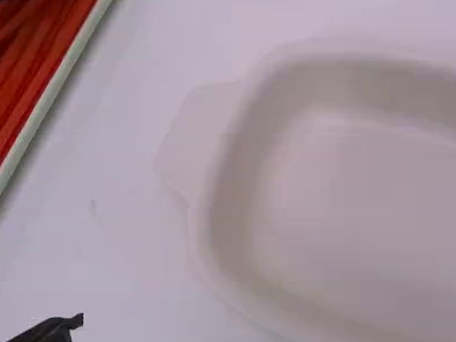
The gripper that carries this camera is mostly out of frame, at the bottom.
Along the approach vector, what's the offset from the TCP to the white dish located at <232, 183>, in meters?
0.125
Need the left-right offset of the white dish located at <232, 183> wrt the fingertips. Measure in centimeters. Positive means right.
-2.9
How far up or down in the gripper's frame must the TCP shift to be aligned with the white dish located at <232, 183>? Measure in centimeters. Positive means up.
-2.6
